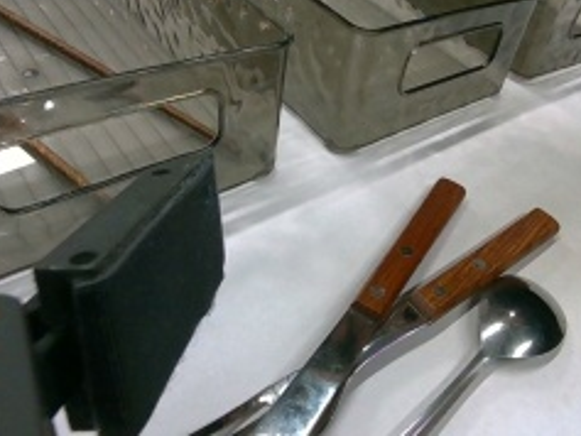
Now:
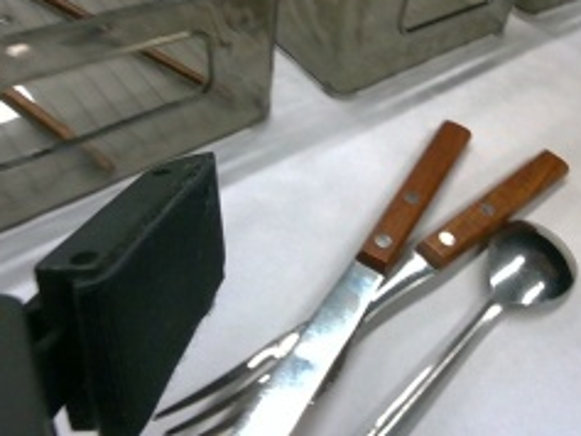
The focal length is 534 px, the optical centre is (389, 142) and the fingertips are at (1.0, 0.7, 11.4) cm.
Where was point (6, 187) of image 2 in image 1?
[22, 230]
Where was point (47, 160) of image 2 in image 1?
[62, 206]
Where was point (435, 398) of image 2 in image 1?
out of view
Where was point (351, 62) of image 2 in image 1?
[353, 120]
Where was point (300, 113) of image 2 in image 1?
[302, 168]
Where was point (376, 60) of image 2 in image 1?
[376, 119]
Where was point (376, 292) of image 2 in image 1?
[369, 342]
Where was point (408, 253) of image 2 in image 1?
[401, 304]
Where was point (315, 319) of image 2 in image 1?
[309, 366]
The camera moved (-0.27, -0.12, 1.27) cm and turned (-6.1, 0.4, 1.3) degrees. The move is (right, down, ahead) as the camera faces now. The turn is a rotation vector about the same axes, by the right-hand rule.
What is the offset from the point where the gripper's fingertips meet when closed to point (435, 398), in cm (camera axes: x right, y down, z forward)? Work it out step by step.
Same point in image 1: out of view, so can't triangulate
Depth by eye ~ 17.6 cm
Right of the camera = (x - centre x) * depth / focal length = (435 - 389) * 17.6 / 534 = 1.5 cm
Down from the camera = (y - centre y) * depth / focal length = (398 - 142) * 17.6 / 534 = 8.4 cm
From the fingertips = (right, down, depth) - fingertips = (1.5, 8.4, 17.6) - (1.0, 0.7, 11.4) = (0.5, 7.7, 6.2) cm
Is that point where the fingertips would close? no
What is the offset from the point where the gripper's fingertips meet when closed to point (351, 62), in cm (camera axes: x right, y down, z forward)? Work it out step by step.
Same point in image 1: (353, 120)
Lens distortion: small
Corrected for the turn = (353, 120) rotated by (6.1, -0.4, -1.3) degrees = (348, 63)
Shift in x = 348 - 351 = -3 px, too small to triangulate
Depth by eye ~ 26.3 cm
Right of the camera = (x - centre x) * depth / focal length = (351 - 389) * 26.3 / 534 = -1.9 cm
Down from the camera = (y - centre y) * depth / focal length = (62 - 142) * 26.3 / 534 = -3.9 cm
From the fingertips = (right, down, depth) - fingertips = (-1.9, -3.9, 26.3) - (1.0, 0.7, 11.4) = (-2.9, -4.6, 14.9) cm
Is that point where the fingertips would close? no
